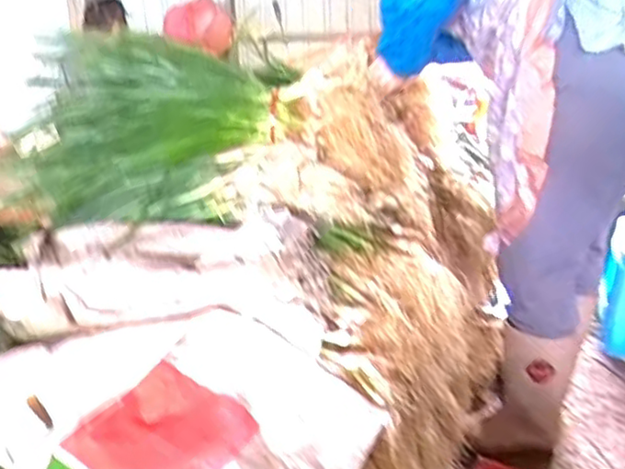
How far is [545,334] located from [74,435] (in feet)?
3.003

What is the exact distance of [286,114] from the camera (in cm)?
101.0

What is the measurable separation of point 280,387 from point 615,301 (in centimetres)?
143.0

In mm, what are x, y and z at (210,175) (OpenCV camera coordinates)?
(-145, -84, 963)

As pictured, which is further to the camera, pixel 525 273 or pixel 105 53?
pixel 525 273

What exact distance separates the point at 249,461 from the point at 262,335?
0.493 feet

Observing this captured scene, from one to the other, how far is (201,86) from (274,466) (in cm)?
58.8

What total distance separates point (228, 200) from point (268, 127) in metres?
0.135

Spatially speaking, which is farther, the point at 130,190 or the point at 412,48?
the point at 412,48

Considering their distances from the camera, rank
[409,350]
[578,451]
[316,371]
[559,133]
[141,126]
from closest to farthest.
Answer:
[316,371], [409,350], [141,126], [559,133], [578,451]

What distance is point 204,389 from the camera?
0.718 m

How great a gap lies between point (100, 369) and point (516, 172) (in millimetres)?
753

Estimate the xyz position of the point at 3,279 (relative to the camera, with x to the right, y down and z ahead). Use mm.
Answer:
(-389, 56, 846)

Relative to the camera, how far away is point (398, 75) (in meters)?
1.314

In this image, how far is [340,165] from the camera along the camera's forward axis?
3.235ft

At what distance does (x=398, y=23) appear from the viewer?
1155mm

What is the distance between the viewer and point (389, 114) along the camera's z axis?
42.22 inches

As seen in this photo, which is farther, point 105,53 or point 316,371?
point 105,53

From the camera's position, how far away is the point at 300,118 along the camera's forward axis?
1.001 metres

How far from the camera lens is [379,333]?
82.1 centimetres

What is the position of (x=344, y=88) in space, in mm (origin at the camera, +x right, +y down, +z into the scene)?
(45, -207, 977)

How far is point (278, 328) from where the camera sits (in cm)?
77.5

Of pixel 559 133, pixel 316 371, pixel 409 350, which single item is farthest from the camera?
pixel 559 133
